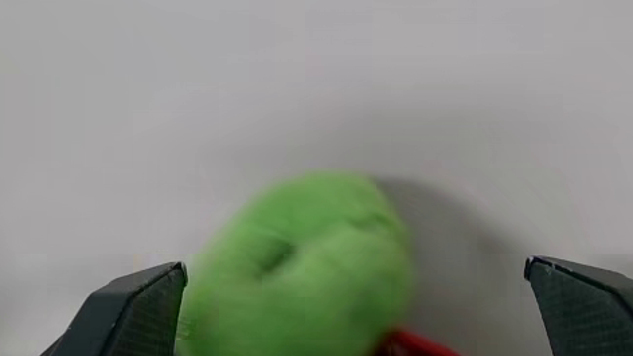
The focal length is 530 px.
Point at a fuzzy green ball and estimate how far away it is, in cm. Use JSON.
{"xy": [299, 280], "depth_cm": 10.5}
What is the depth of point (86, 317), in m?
0.075
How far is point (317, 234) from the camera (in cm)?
11.4
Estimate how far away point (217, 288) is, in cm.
11.2
